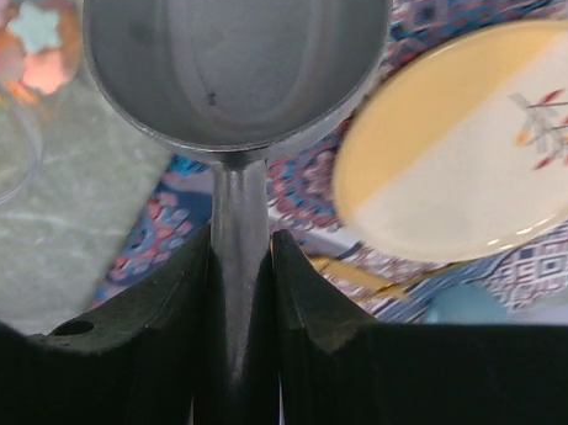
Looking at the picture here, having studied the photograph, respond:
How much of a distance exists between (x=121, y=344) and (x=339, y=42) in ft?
0.378

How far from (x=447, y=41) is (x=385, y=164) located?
8.9 cm

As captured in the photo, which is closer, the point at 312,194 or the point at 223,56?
the point at 223,56

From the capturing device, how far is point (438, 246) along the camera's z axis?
0.394 meters

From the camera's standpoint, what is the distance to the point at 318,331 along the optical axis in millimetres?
73

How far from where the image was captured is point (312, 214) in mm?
368

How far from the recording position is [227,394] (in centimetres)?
10.8

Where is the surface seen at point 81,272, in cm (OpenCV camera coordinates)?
(-16.6, 4.9, 39.4)

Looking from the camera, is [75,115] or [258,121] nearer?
[258,121]

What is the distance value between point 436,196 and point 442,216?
0.023 metres

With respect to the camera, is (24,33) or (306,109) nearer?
(306,109)

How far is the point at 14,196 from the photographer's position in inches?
12.76

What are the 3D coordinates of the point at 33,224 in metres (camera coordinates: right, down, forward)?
(-0.184, 0.009, 0.347)

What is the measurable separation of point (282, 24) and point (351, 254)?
0.279 meters

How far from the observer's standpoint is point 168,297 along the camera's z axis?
9.1 cm

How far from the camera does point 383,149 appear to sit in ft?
1.043

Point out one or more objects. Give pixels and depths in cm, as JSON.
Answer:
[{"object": "empty metal scoop", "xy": [239, 8], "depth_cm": 15.0}, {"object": "yellow-and-white plate", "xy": [497, 148], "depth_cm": 32.9}]

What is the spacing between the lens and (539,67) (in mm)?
285
